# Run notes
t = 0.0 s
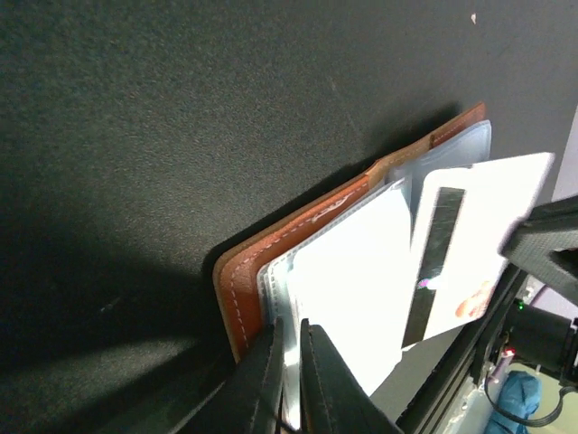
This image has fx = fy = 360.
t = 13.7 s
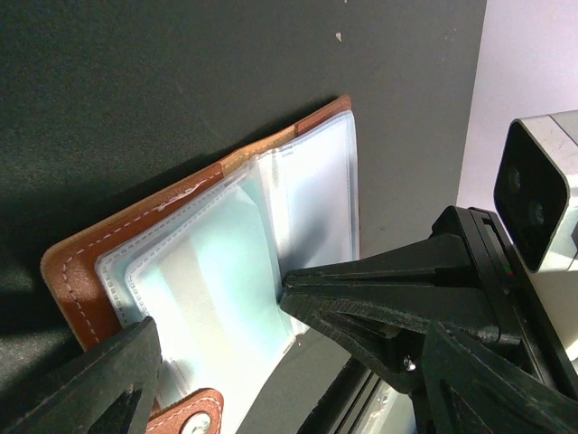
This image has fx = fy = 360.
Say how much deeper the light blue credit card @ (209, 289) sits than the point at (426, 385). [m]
0.023 metres

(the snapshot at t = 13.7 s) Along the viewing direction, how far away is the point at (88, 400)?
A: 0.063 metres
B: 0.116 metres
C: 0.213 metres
A: 0.063 metres

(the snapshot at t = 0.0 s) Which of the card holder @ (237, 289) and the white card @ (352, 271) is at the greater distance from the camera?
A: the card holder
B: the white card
B: the white card

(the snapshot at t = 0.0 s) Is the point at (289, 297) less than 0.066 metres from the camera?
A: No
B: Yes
A: No

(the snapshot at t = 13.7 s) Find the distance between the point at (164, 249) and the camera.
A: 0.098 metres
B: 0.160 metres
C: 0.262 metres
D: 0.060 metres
A: 0.098 metres

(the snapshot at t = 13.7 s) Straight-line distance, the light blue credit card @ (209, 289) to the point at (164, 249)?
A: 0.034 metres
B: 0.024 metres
B: 0.024 metres

